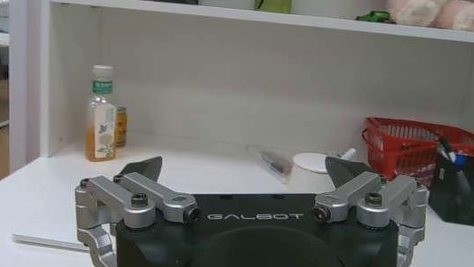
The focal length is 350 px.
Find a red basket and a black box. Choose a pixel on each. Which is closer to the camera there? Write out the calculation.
Red basket: at (401, 145), depth: about 71.5 cm
Black box: at (457, 206), depth: about 60.6 cm
Depths: 60.6 < 71.5
Closer: black box
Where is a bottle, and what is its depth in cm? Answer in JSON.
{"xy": [101, 114], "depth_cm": 70.3}
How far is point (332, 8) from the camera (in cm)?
84.7
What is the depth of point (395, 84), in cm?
86.6
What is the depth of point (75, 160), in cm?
71.5
